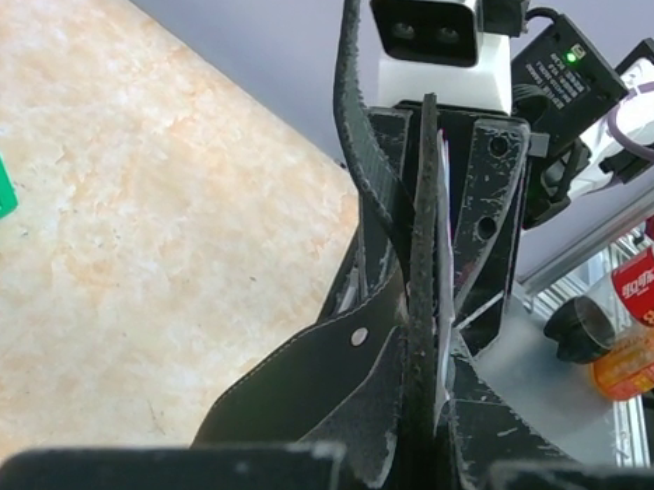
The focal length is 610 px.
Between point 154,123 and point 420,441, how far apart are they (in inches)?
27.85

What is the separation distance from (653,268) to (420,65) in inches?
27.20

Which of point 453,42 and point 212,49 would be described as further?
point 212,49

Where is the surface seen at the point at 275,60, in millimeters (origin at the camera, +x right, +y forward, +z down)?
(-70, 903, -265)

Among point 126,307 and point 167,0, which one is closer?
point 126,307

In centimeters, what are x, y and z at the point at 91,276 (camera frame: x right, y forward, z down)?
(-20.6, 58.0, 2.9)

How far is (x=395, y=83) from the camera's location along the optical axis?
0.864 ft

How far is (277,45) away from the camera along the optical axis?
2.913 ft

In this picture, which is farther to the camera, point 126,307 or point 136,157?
point 136,157

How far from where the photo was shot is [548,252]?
0.950m

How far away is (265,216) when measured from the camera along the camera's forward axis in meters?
0.750

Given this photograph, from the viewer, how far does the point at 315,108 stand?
92.6 centimetres

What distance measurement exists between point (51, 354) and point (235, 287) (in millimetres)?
195

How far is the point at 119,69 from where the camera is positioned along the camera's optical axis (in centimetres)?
75.9

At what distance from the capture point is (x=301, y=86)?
913 mm

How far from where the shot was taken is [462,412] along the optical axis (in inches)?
3.46
